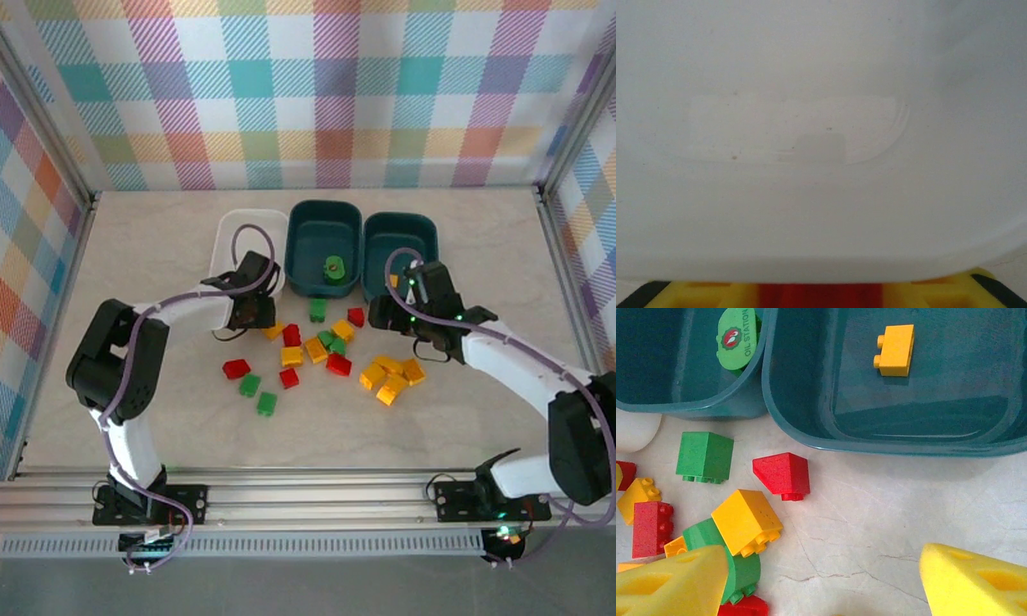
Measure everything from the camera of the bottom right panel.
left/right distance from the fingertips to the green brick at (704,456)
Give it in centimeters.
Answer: left: 9.6 centimeters
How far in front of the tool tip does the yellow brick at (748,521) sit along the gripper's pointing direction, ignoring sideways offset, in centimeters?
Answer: 7.7 centimeters
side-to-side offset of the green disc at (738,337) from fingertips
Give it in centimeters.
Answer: left: 6.9 centimeters
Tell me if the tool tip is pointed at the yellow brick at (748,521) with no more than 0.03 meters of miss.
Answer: nope
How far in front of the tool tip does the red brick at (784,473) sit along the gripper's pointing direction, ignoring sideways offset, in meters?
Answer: 0.088 meters
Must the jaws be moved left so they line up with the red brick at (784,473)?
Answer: yep
